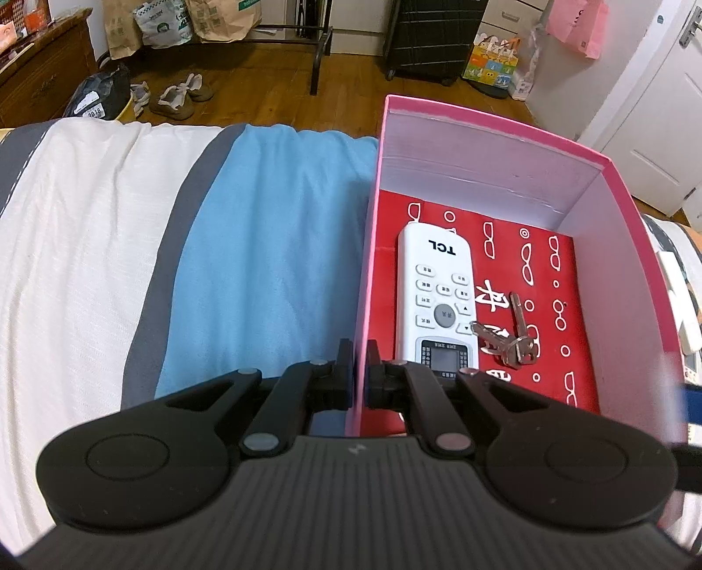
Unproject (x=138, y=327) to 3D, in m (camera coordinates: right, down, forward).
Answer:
(-0.159, 0.042, 0.203)

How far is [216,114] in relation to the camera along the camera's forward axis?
962 mm

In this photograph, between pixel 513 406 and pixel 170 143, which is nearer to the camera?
pixel 513 406

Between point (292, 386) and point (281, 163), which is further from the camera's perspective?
point (281, 163)

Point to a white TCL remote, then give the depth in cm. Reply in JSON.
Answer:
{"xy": [434, 302], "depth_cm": 20.3}

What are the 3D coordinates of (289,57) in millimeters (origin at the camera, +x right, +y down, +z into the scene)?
(-282, -949, 1218)

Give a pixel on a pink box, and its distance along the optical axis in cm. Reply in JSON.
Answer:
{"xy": [491, 127], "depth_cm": 21.5}

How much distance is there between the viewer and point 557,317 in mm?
237

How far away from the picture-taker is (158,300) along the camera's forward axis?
21.7 centimetres

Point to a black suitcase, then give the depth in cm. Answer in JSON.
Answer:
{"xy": [425, 39], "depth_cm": 105.8}

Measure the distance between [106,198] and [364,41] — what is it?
142.0 centimetres

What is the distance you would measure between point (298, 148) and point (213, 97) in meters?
0.97

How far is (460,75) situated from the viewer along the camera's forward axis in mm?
1229

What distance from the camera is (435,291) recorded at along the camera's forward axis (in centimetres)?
20.6

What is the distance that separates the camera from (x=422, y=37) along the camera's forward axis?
1047 millimetres

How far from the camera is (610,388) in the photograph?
0.609ft

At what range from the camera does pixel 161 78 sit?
1047mm

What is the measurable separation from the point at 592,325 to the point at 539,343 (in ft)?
0.20

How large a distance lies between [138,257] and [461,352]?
256mm

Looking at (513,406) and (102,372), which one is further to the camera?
(102,372)
